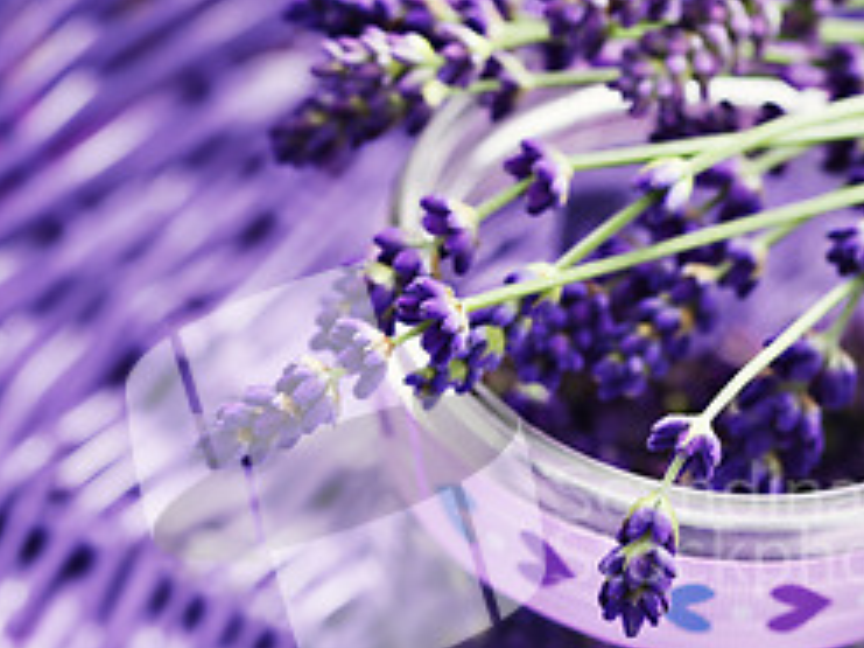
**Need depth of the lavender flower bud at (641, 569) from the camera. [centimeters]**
roughly 29.4 cm

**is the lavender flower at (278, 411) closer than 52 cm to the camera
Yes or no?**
yes

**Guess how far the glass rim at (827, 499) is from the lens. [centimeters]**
roughly 32.4 cm

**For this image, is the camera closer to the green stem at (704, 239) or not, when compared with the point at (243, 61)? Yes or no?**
yes

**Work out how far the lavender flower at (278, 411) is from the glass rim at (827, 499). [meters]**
roughly 0.071 m

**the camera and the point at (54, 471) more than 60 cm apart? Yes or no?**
no

